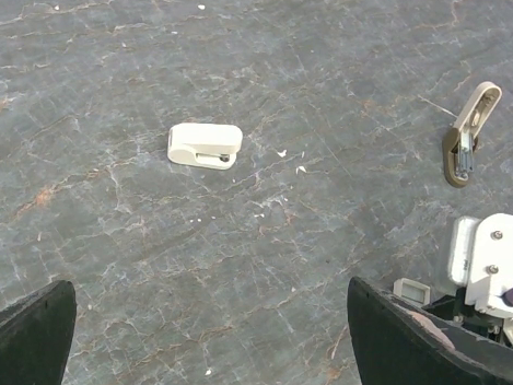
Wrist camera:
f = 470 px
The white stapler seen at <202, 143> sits 16.7 inches from the camera.
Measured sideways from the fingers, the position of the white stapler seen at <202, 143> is 0.3 inches to the left.
